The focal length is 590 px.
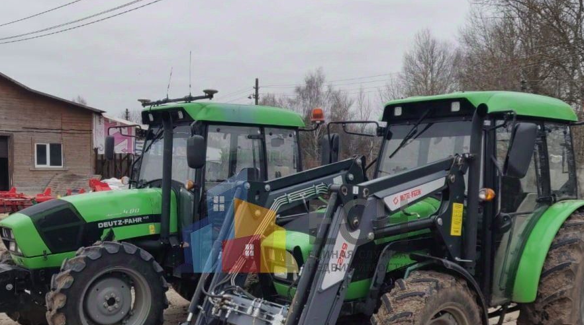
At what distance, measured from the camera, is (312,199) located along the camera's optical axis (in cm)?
488

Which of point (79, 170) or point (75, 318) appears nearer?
point (75, 318)

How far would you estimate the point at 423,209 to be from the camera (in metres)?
4.38

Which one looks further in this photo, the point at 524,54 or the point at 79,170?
the point at 79,170

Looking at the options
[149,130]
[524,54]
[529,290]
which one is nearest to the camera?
[529,290]

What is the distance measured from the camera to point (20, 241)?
5.63 m

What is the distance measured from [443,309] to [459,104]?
5.41 ft

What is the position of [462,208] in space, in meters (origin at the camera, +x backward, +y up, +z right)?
(-4.26, -0.33, 1.22)

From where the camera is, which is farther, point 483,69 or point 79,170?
point 79,170

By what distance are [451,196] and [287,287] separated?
134 centimetres

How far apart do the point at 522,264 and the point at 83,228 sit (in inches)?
160

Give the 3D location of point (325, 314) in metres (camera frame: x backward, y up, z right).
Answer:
(-3.58, -0.91, 0.20)

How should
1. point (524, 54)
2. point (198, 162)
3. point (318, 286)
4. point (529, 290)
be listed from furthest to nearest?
point (524, 54) → point (198, 162) → point (529, 290) → point (318, 286)

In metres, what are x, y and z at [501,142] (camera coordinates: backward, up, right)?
(-4.62, 0.16, 1.64)

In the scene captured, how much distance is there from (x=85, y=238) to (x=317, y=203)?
2.40m

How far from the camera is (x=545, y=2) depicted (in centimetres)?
1605

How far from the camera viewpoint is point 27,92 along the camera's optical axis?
22034 mm

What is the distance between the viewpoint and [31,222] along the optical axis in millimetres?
5706

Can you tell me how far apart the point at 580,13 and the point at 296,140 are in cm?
1170

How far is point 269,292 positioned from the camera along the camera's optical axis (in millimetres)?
4469

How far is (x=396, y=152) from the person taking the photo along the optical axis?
5028 mm

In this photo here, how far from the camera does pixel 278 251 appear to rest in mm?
4326

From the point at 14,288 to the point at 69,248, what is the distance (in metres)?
0.59
